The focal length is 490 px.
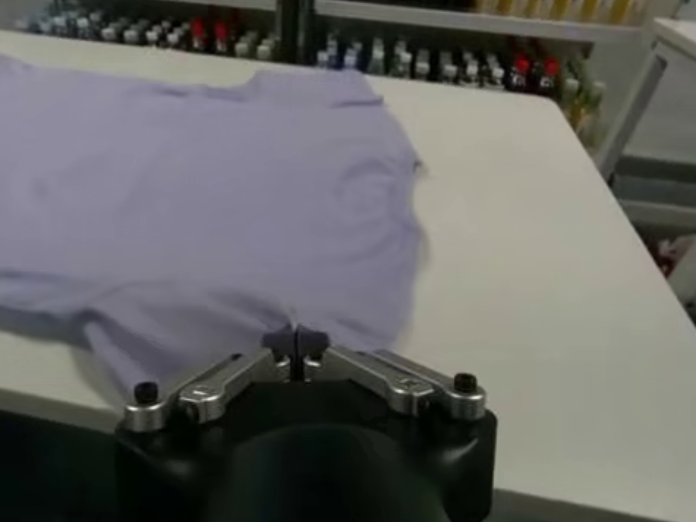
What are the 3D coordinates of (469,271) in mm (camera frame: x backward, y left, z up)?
(-401, -97, -9)

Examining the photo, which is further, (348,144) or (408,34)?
(408,34)

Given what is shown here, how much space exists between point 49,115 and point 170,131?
14.4 centimetres

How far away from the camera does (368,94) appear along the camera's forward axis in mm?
646

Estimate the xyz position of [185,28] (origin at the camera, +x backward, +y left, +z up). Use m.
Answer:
(-1.540, 0.531, 0.756)

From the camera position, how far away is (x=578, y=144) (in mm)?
611

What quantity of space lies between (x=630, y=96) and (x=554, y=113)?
79.3 centimetres

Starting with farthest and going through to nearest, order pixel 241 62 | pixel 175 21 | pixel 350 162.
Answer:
1. pixel 175 21
2. pixel 241 62
3. pixel 350 162

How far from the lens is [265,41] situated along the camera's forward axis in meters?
1.526

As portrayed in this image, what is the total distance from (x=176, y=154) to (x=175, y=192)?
0.226 ft

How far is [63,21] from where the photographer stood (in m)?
1.461

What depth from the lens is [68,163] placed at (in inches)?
17.59

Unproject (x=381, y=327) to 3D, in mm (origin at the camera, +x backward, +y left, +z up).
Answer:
(-340, -22, -46)

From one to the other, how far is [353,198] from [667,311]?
0.266 m

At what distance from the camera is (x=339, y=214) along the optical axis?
1.421 feet

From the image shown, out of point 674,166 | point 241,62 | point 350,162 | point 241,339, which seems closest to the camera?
point 241,339

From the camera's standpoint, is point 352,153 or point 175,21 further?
point 175,21

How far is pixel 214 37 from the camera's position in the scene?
149.0 cm

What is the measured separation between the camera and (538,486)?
26.9 centimetres

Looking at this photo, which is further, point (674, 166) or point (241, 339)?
point (674, 166)

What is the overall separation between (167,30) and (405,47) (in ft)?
2.514

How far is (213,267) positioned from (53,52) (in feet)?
1.778

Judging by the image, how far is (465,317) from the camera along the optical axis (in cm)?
36.0
